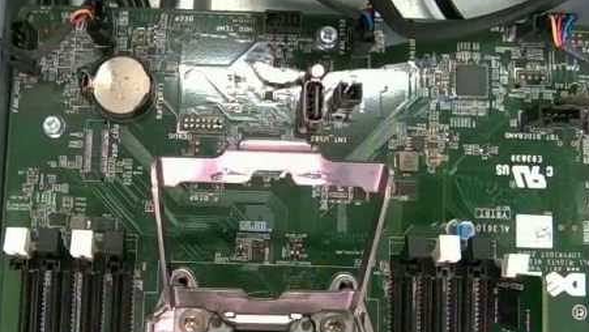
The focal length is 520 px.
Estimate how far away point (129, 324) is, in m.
0.174
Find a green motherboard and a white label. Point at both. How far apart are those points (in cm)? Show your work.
Green motherboard: at (504, 139), depth ≈ 18.3 cm
White label: at (533, 229), depth ≈ 18.1 cm
Offset in the image plane ≈ 3.3 cm
Depth offset = 18.3 - 18.1 = 0.2 cm
Distance = √(offset in the image plane² + depth offset²) = √(3.3² + 0.2²) = 3.3 cm
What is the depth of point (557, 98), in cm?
18.3
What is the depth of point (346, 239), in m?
0.180
